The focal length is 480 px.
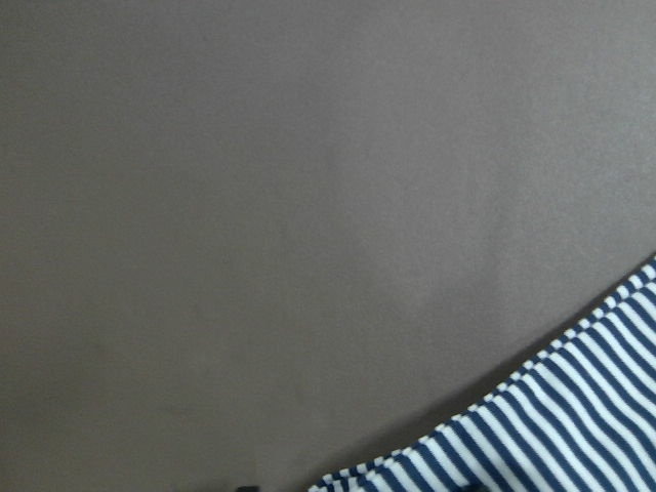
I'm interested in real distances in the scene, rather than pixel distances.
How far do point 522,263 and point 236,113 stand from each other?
0.114 meters

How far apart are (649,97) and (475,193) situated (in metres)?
0.074

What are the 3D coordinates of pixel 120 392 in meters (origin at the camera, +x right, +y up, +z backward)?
(-0.071, -0.049, -0.161)

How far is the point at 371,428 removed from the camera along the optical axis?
0.163 meters

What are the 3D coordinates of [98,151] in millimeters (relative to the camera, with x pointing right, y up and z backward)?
(-80, 34, -166)

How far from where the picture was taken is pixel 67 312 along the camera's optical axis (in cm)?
16.3

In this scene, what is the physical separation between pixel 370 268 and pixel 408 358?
0.111 feet

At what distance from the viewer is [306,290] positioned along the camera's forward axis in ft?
0.543

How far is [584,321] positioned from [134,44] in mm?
186

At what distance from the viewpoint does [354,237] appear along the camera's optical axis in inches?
6.58

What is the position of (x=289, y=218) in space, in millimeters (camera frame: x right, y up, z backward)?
(-14, 11, -167)

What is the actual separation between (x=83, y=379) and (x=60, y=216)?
0.056m

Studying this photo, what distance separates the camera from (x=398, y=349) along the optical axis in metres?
0.165

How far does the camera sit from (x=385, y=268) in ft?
0.547

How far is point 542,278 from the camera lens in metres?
0.168

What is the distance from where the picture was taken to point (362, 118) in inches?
6.69

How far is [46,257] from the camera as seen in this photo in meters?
0.164

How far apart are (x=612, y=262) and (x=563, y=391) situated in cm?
4.9
